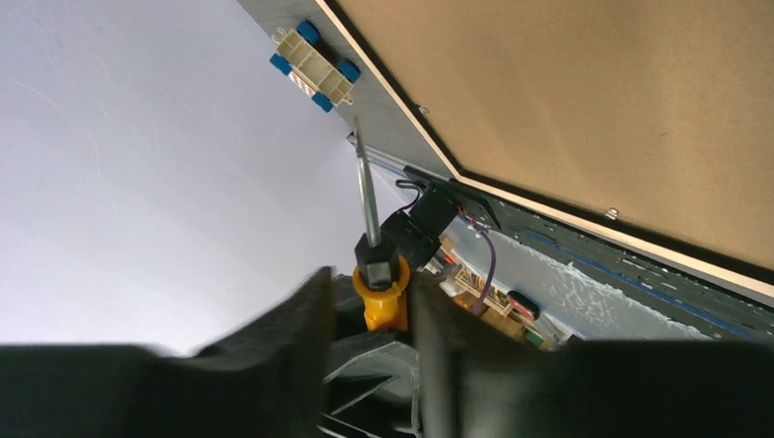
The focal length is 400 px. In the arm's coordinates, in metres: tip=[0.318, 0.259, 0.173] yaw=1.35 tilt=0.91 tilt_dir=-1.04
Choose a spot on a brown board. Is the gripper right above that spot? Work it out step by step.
Brown board: pixel (598, 99)
Where the gripper would land: (374, 271)
Gap right in the picture ~ 0.025 m
Gap up in the picture ~ -0.059 m (measured parallel to the ground, though from here the point appears above the landing spot)
Picture right, in the arm's axes = (cos(yaw), sin(yaw)) = (cos(1.35), sin(1.35)) = (0.219, 0.976)
Picture up, in the arm's axes = (-sin(yaw), cos(yaw)) = (-0.976, 0.219)
Move = gap right * picture right + gap up * picture up = 0.025 * (0.219, 0.976) + (-0.059) * (-0.976, 0.219) = (0.063, 0.011) m
Target = tip + move = (0.318, 0.259) + (0.063, 0.011) = (0.381, 0.270) m
Distance to move = sqrt(0.063**2 + 0.011**2) = 0.064 m
Lined up (within 0.02 m)? 0.064 >= 0.02, so no
